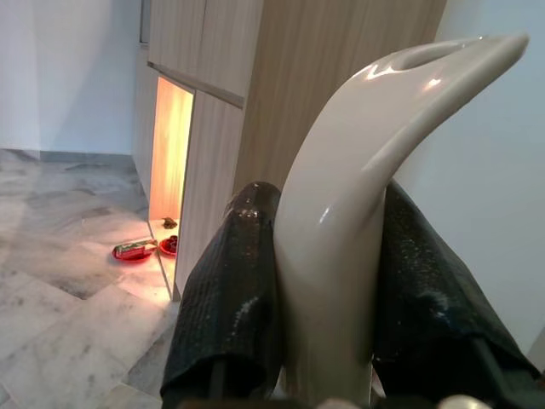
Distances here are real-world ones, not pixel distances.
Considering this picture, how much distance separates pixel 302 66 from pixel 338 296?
660 millimetres

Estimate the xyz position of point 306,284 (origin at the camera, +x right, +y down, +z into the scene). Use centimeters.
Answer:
(0.6, 1.5, 6.1)

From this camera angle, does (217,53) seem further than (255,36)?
Yes

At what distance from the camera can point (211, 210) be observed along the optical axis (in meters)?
0.857

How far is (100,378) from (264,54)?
0.883 meters

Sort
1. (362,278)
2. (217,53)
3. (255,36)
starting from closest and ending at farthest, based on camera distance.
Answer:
(362,278) → (255,36) → (217,53)

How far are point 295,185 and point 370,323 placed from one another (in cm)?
2.9

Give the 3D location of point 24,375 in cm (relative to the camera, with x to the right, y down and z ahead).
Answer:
(-62.1, 43.9, 85.7)

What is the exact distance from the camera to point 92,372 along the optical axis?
89.3 centimetres

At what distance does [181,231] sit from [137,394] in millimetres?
461

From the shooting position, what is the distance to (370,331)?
0.063 m

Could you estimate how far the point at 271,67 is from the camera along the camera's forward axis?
63.8cm

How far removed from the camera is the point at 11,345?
0.924 meters

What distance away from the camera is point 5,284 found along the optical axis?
1127 millimetres

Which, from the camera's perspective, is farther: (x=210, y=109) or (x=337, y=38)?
(x=210, y=109)

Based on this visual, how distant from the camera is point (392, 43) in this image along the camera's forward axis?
72.5cm

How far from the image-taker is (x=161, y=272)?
52.79 inches

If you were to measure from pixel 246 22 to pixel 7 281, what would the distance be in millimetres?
1141

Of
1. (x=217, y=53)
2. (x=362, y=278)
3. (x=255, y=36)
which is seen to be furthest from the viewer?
(x=217, y=53)

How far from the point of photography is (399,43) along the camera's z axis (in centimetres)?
73.3

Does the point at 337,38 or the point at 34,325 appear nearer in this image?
the point at 337,38

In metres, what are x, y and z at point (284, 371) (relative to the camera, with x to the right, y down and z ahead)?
(0.002, 0.033, 0.067)
